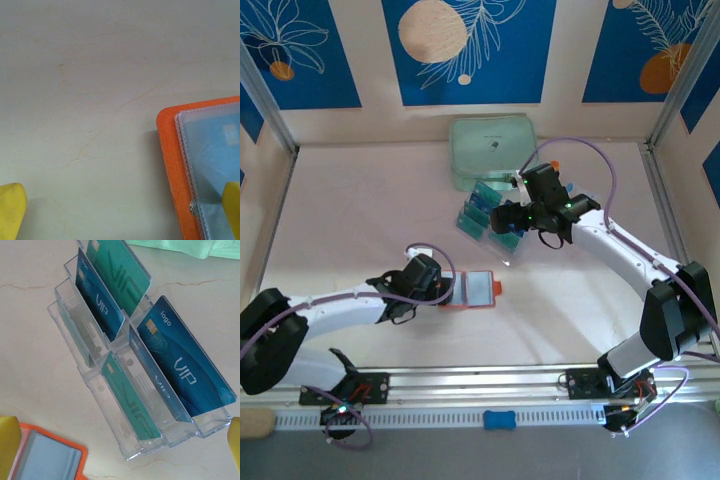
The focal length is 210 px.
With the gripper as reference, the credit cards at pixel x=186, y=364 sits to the right.
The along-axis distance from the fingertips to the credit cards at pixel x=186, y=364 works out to 6.1 cm.
